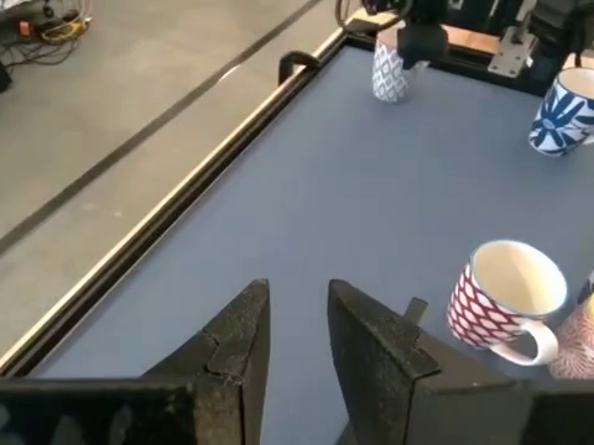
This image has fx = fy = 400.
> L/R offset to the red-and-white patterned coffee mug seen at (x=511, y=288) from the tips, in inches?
9.7 inches right
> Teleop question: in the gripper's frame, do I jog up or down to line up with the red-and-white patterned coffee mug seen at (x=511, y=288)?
down
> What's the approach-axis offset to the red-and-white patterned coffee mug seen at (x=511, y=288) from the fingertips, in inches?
10.6 inches
